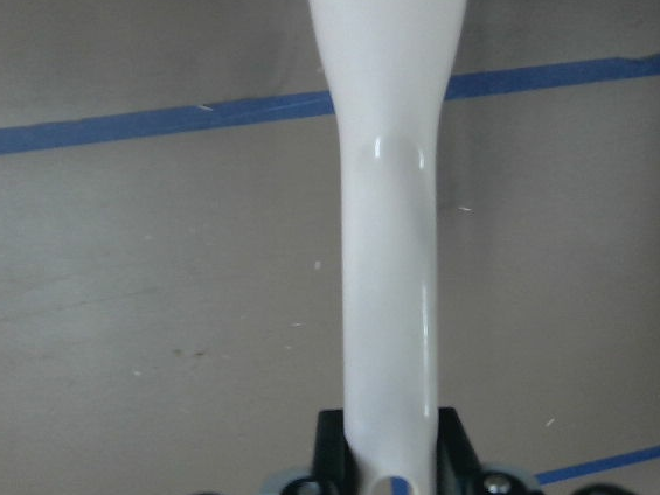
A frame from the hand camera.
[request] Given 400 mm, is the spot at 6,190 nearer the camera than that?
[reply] Yes
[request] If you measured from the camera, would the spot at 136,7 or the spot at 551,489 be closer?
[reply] Between the spot at 136,7 and the spot at 551,489, the one closer to the camera is the spot at 136,7.
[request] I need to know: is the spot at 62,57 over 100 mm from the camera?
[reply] Yes
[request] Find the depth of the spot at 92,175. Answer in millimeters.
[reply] The spot at 92,175 has a depth from the camera of 222 mm.
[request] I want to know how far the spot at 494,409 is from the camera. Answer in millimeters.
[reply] The camera sees the spot at 494,409 at a depth of 302 mm.
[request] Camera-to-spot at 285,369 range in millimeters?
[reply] The z-distance from the camera to the spot at 285,369 is 271 mm.
